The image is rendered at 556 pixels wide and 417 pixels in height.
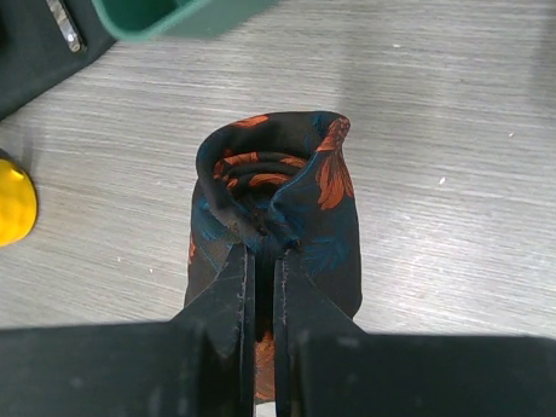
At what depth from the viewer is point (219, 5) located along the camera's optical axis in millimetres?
266

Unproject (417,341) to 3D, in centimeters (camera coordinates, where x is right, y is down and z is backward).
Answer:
(1.0, 1.0, -3.5)

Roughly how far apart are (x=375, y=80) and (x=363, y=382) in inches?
11.57

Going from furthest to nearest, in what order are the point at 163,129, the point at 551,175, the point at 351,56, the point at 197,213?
the point at 163,129 > the point at 351,56 > the point at 551,175 > the point at 197,213

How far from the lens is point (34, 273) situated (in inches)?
18.15

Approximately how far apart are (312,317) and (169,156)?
0.31 metres

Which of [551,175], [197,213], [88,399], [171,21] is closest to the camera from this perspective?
[88,399]

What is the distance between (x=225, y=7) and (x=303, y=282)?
0.22 metres

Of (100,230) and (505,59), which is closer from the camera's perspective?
(505,59)

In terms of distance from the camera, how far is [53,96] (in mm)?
408

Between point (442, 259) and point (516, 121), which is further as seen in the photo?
point (442, 259)

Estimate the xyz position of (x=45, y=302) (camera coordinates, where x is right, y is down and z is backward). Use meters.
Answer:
(-0.229, 0.092, -0.464)

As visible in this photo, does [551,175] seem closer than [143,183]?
Yes

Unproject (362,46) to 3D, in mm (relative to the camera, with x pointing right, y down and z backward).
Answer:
(54, -105, -304)

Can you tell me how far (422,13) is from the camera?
0.939 feet

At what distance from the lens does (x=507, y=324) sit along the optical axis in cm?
30.5

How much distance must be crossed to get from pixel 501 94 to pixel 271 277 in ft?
0.75

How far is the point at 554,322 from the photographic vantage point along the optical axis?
294 millimetres

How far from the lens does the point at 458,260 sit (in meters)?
0.31

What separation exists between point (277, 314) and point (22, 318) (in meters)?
0.48

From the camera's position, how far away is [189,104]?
360mm

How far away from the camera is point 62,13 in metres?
0.37

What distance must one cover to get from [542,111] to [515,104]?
1.5cm
